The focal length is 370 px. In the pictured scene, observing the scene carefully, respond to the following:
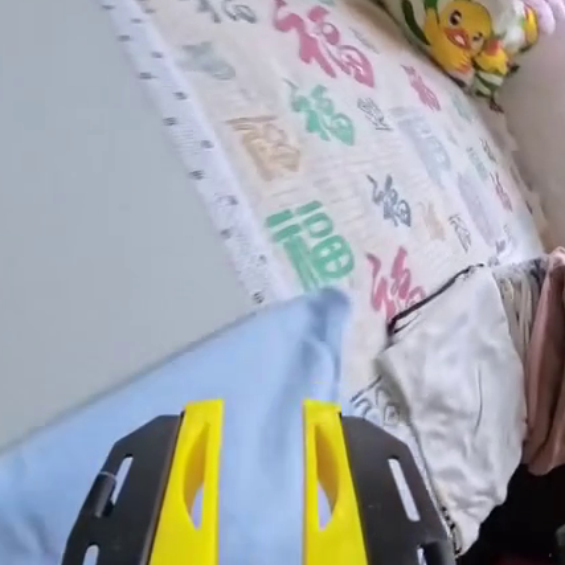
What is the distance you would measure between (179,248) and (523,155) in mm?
1461

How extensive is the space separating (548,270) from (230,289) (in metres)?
0.605

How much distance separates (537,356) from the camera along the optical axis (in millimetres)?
594

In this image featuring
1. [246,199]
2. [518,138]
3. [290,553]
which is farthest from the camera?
[518,138]

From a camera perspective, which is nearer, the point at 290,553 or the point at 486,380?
the point at 290,553

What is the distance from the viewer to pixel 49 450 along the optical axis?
0.560ft

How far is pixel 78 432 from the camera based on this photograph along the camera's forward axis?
0.610 feet

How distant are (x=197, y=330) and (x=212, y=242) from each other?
8.1 centimetres

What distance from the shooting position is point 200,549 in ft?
0.196

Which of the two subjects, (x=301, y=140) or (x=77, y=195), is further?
(x=301, y=140)

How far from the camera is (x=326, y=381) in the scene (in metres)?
0.306

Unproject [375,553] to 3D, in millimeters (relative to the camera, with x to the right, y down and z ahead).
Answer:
(20, 53, 60)

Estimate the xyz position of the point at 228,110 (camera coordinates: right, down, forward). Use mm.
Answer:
(-56, -194, 401)

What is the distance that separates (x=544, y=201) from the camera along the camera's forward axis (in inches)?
48.98

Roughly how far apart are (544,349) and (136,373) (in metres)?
0.685

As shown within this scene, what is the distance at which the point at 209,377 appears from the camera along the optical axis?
24.3 centimetres

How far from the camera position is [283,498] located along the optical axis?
0.235 meters

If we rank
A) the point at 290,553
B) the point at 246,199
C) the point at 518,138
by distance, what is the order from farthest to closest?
the point at 518,138 → the point at 246,199 → the point at 290,553

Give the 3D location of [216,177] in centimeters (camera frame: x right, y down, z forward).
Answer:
(-6.1, -10.2, 35.5)

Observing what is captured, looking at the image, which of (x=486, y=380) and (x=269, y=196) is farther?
(x=486, y=380)

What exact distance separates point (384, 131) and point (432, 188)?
12.7 centimetres

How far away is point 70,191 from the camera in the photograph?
26.4cm

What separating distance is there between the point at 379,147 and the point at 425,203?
0.117 m
